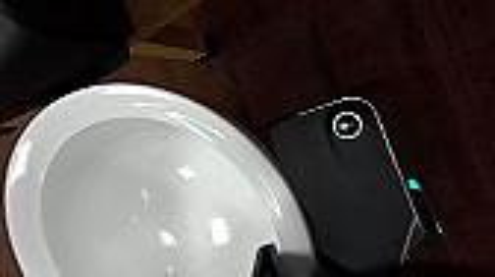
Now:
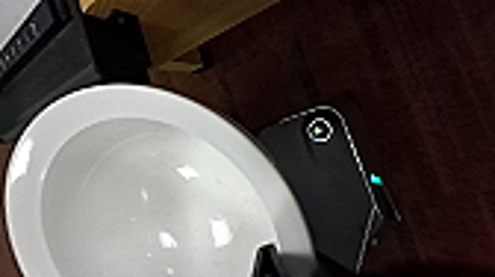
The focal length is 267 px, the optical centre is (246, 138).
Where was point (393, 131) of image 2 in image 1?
[426, 126]
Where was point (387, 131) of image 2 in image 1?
[419, 126]
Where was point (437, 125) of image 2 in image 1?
[481, 120]
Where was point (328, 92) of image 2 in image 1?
[350, 82]
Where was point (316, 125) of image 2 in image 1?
[342, 119]
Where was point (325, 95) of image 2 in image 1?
[346, 86]
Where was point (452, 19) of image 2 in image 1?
out of view
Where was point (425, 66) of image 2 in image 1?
[469, 50]
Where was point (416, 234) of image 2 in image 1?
[452, 245]
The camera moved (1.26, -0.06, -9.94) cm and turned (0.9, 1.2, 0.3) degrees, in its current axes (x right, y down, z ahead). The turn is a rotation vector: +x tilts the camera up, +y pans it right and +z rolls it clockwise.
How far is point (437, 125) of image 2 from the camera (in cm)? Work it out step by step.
Same point in image 1: (481, 120)
Lens distortion: small
Without the rotation = (481, 120) rotated by (-0.9, -1.2, -0.3) degrees = (471, 123)
Shift in x = 471 - 437 = 34 px
Pixels from centre = 471 - 246 = 225 px
Depth = (focal length * move right - pixels from centre * move ahead) / shift = (267 * 1.26 - 225 * (-9.94)) / 34 = (336.42 - (-2236.5)) / 34 = 2572.92 / 34 = 75.7 cm
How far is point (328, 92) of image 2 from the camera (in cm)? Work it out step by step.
Same point in image 1: (350, 82)
Lens distortion: small
Without the rotation = (350, 82) rotated by (-0.9, -1.2, -0.3) degrees = (343, 86)
Shift in x = 343 - 328 = 15 px
Pixels from centre = 343 - 246 = 97 px
Depth = (focal length * move right - pixels from centre * move ahead) / shift = (267 * 1.26 - 97 * (-9.94)) / 15 = (336.42 - (-964.18)) / 15 = 1300.6 / 15 = 86.7 cm
